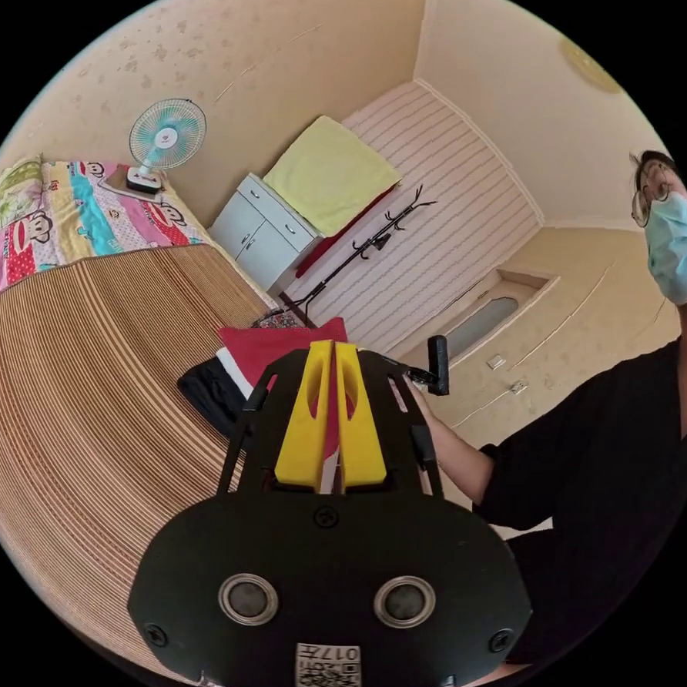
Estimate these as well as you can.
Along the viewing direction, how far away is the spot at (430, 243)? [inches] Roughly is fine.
about 76 in
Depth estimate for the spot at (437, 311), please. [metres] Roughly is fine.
about 2.18 m
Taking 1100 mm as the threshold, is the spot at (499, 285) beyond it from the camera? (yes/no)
yes
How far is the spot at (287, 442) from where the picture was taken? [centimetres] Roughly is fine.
about 7 cm
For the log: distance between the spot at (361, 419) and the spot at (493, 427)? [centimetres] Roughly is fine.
about 112 cm
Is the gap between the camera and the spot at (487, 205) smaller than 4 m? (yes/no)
yes
